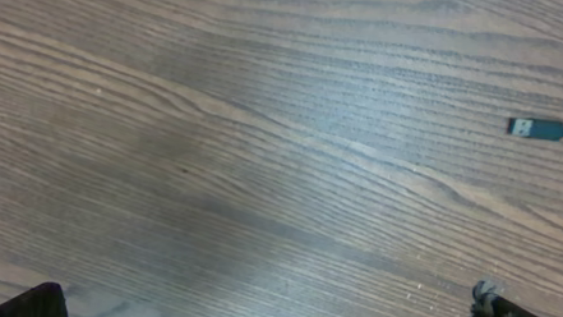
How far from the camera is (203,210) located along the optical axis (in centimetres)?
29.9

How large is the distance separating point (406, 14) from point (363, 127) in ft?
0.280

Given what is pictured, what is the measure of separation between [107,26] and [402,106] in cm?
21.6

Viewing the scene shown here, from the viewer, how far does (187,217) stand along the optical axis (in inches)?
11.75

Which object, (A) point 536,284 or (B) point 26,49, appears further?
(A) point 536,284

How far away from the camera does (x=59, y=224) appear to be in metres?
0.294

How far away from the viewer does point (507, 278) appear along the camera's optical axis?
1.032 ft

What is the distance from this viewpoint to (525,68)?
0.305m

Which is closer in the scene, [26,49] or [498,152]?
[26,49]

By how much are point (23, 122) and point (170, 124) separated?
10.3 cm

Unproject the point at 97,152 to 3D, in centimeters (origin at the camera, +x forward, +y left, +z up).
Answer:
(29.2, 13.1, 0.4)

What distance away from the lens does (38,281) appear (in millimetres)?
296

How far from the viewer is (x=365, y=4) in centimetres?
29.5

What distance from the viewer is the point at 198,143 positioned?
295 millimetres

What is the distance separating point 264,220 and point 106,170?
0.389 ft

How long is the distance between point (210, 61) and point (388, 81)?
128mm

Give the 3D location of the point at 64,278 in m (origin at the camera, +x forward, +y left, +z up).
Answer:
(0.297, 0.158, -0.087)

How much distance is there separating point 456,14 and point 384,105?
0.271ft

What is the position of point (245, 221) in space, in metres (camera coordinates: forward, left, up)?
(0.301, 0.026, -0.046)

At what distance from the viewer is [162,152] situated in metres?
0.294

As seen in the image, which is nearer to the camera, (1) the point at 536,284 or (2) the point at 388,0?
(2) the point at 388,0
